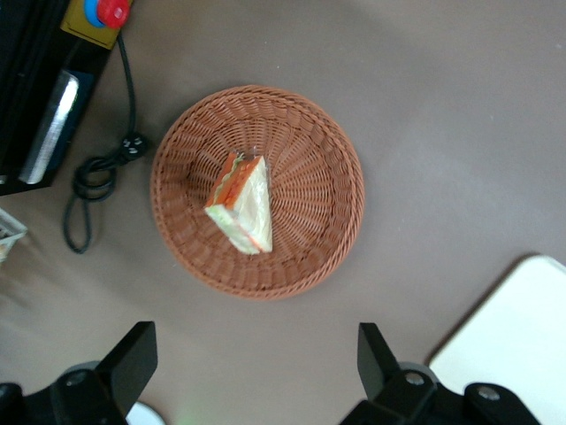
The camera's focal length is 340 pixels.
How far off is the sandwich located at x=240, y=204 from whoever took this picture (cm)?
39.5 cm
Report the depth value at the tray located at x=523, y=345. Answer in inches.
21.1 in
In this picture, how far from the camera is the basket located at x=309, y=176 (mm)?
489 mm
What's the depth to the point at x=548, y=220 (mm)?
492 mm
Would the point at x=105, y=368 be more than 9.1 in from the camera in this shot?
no
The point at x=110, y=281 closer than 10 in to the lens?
no
